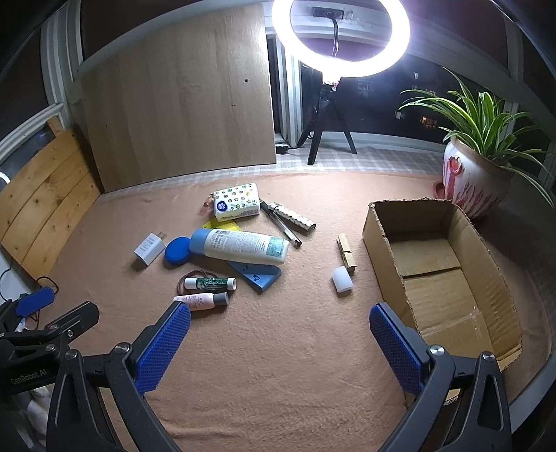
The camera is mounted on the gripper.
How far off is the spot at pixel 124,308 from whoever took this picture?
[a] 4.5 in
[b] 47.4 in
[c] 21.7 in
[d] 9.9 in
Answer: d
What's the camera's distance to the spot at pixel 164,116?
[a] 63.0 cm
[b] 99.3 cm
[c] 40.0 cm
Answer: c
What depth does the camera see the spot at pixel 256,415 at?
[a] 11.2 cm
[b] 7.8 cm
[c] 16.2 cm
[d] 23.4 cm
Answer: c
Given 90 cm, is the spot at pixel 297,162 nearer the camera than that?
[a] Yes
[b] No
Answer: a
